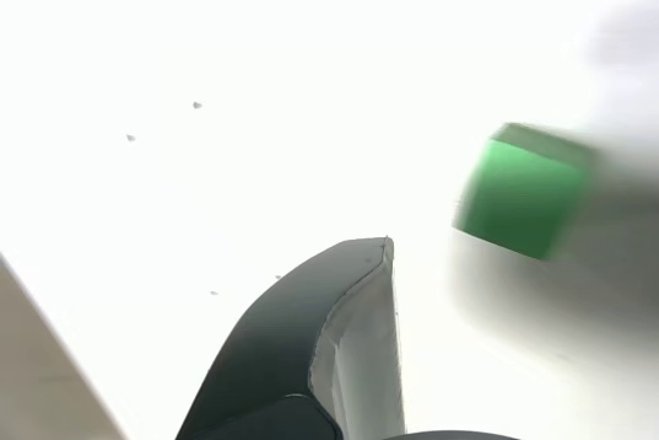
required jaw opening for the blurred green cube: 40 millimetres
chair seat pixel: not in the image
